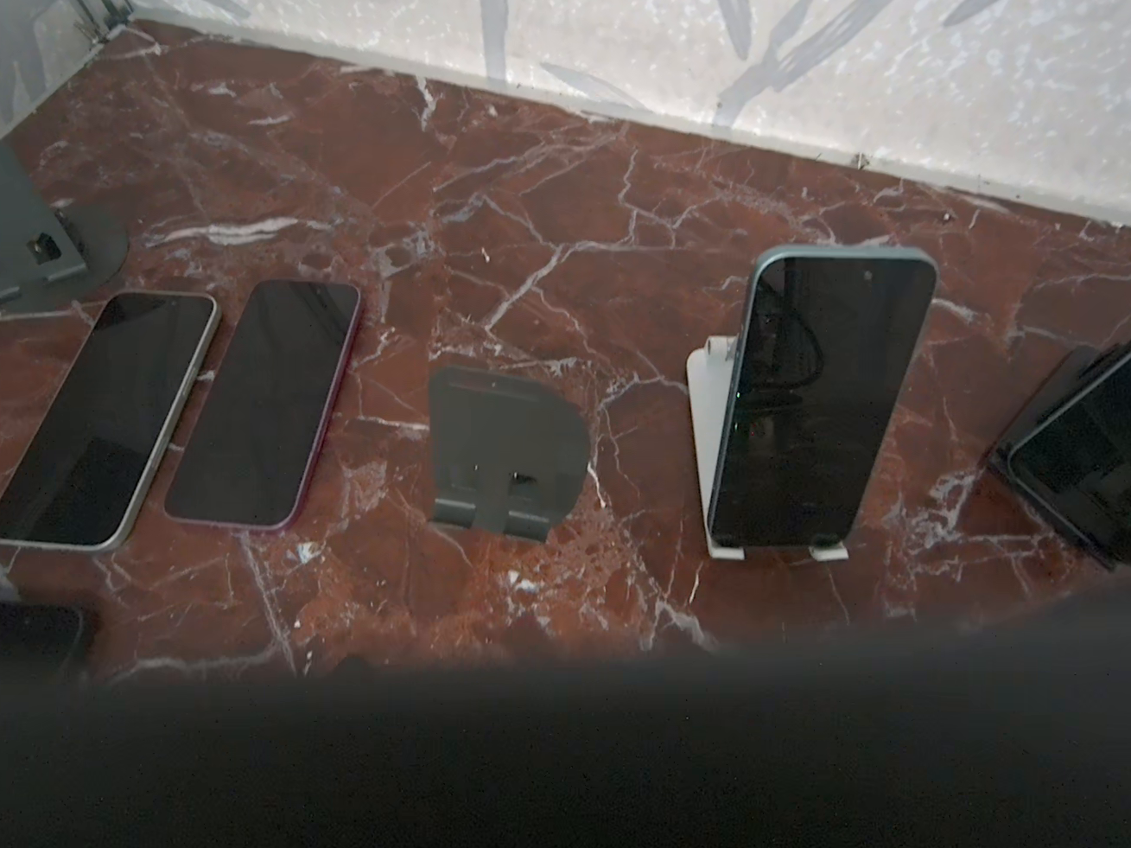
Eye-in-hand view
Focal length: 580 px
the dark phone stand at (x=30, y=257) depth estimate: 14 inches
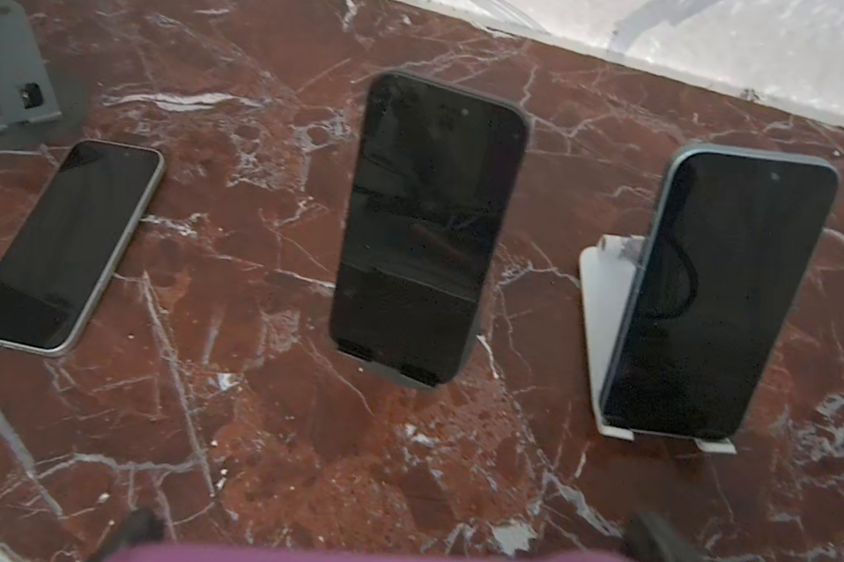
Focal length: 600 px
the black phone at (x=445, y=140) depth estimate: 10 inches
